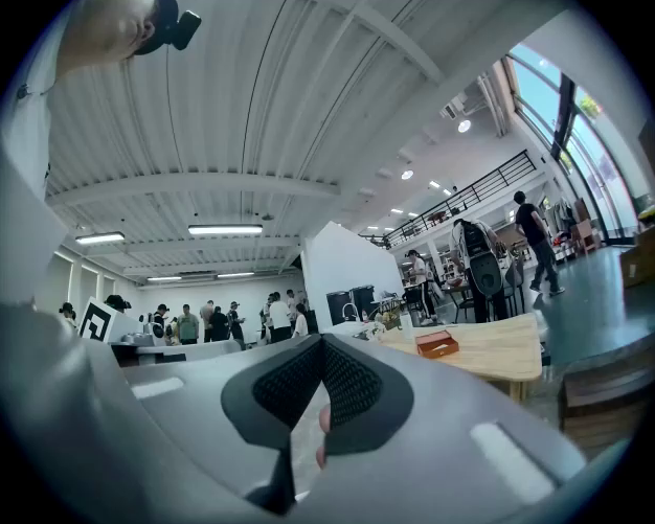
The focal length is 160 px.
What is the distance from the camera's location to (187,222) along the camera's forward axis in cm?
215.5

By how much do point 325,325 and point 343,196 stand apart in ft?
8.20

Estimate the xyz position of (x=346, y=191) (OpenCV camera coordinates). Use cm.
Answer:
(28.0, -101.6, 218.0)

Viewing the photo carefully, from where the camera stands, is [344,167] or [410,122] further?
[344,167]

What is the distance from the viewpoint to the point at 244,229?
233.1 cm

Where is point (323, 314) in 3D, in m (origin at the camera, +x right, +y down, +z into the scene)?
(-0.078, 1.105, 3.271)

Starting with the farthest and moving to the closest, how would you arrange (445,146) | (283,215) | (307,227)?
(445,146) → (307,227) → (283,215)

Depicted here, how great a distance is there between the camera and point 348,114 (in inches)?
47.99

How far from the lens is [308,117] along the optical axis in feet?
3.89

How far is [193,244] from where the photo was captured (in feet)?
9.17

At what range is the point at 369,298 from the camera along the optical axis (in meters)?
3.90

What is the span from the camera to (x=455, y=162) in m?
4.51

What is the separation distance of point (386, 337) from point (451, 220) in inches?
236.65

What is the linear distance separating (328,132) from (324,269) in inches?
111.87

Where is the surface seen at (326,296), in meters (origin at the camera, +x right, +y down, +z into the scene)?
(-0.012, 0.770, 3.500)

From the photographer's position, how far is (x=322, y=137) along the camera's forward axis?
4.770 ft

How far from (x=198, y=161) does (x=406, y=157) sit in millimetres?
7314

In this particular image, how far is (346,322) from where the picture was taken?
251.1 centimetres

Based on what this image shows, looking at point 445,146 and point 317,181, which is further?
point 445,146

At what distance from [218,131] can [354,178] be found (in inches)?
66.08

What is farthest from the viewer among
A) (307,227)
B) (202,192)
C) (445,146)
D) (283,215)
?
(445,146)

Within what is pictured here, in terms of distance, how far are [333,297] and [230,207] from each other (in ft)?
8.86

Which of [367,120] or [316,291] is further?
[316,291]
